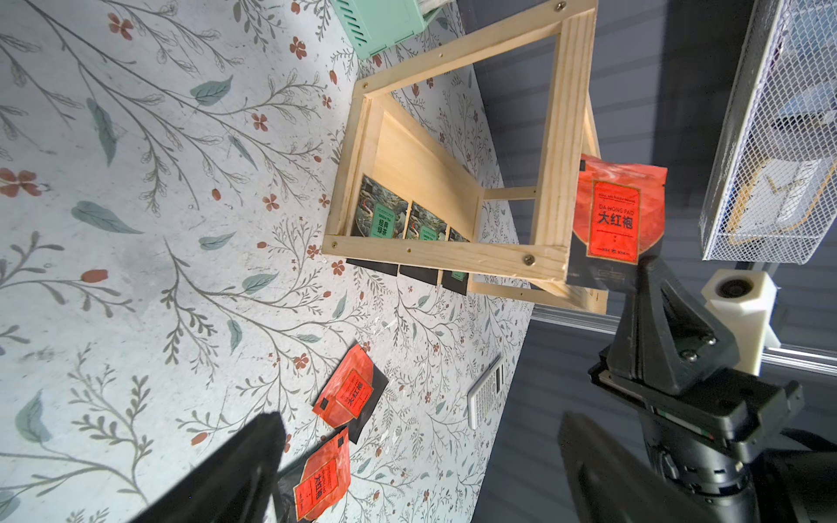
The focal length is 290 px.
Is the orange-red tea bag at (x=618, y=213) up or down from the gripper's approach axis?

up

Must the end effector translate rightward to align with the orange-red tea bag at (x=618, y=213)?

yep

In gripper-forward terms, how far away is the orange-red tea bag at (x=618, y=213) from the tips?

13.0 cm

